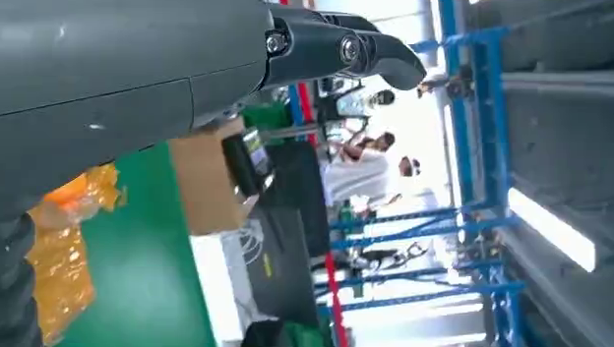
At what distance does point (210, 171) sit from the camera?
84.5 centimetres

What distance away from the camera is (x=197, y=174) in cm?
84.8

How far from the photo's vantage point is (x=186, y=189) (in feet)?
2.81

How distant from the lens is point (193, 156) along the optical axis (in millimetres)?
841
